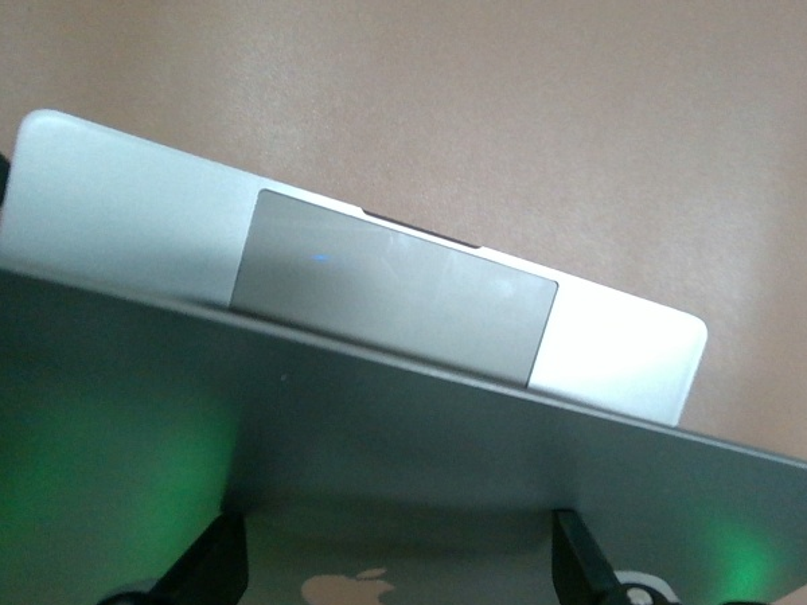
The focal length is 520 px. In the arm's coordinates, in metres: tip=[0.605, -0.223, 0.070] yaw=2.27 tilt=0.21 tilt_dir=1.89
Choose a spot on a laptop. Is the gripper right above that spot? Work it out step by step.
Laptop: pixel (105, 205)
Going straight down, the gripper lands at: (401, 525)
Gap right in the image ~ -0.102 m
Gap up in the image ~ 0.104 m
Image right, in the arm's axes = (cos(yaw), sin(yaw)) = (cos(2.27), sin(2.27)) = (-0.644, 0.765)
Image up, in the arm's axes = (-sin(yaw), cos(yaw)) = (-0.765, -0.644)
Move = gap right * image right + gap up * image up = -0.102 * (-0.644, 0.765) + 0.104 * (-0.765, -0.644) = (-0.014, -0.145) m
Goal = tip + move = (0.605, -0.223) + (-0.014, -0.145) = (0.591, -0.368) m
Distance to move = sqrt((-0.014)**2 + (-0.145)**2) = 0.146 m
Lined up (within 0.02 m)? 0.146 >= 0.02, so no
